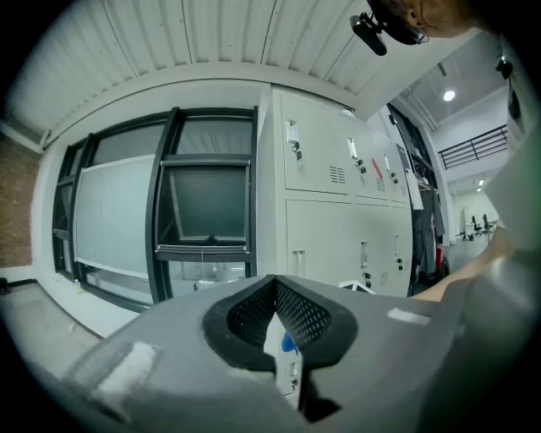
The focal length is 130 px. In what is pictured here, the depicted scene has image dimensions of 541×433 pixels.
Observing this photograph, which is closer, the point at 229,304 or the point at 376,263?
the point at 229,304

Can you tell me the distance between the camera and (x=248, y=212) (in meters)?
1.08

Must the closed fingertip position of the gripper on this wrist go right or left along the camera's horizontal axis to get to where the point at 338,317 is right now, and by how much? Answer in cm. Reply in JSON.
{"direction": "right", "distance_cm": 2.6}

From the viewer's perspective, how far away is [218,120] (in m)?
1.22

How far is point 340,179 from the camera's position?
1.386ft

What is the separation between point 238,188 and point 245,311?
3.841 ft

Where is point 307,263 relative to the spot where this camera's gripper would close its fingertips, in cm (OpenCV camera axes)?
(9.7, 9.4, 24.8)

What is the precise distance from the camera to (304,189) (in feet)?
1.25

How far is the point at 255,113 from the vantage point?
119.6 cm

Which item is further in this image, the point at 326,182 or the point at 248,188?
the point at 248,188

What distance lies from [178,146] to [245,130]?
30.23 inches

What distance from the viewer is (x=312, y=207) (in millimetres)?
381

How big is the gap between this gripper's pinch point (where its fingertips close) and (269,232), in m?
0.32

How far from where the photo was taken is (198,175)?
108.5 cm

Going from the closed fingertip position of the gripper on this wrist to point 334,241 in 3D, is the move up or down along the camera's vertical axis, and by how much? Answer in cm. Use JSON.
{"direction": "down", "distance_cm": 3.7}

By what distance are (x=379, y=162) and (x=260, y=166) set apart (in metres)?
0.62

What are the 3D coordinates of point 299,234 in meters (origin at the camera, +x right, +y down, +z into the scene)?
(0.081, 0.060, 0.362)

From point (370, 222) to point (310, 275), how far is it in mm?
333

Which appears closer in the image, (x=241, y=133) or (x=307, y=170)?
(x=307, y=170)

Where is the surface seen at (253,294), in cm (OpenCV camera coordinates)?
(-1.3, 5.5, 7.7)

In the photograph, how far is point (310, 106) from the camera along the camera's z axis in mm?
437

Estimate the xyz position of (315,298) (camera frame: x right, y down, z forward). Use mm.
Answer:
(27, 53, 68)

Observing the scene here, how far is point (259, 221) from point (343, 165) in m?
0.45

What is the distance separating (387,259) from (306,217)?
488mm

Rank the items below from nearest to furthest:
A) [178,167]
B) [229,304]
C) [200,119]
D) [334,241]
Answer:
[229,304]
[334,241]
[178,167]
[200,119]

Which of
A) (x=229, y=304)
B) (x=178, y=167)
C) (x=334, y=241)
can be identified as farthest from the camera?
(x=178, y=167)

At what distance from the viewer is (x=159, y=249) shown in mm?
849
